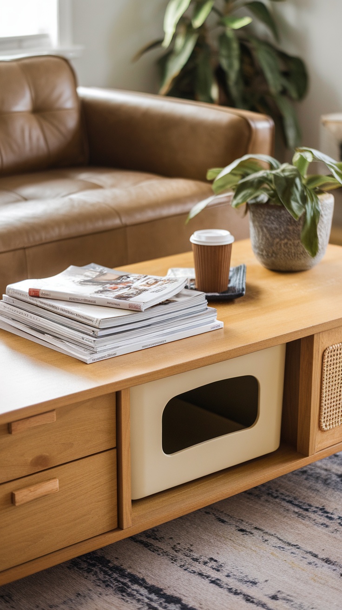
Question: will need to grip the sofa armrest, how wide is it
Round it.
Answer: 22 cm

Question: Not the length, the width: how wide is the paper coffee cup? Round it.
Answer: 7 cm

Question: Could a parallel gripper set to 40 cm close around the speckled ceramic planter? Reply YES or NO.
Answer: YES

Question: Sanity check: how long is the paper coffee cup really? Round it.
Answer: 12 cm

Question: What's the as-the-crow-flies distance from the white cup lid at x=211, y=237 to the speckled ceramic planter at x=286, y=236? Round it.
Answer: 21 cm

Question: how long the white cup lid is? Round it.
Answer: 8 cm

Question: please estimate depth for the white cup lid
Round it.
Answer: 215 cm

